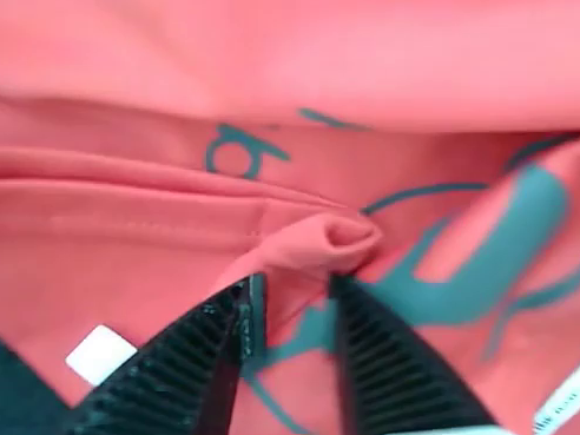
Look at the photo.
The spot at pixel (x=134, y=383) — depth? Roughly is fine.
10 cm.
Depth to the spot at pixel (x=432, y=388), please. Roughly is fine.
9 cm.
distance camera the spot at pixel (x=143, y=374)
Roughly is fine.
10 cm.
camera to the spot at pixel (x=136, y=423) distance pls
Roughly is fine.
9 cm.
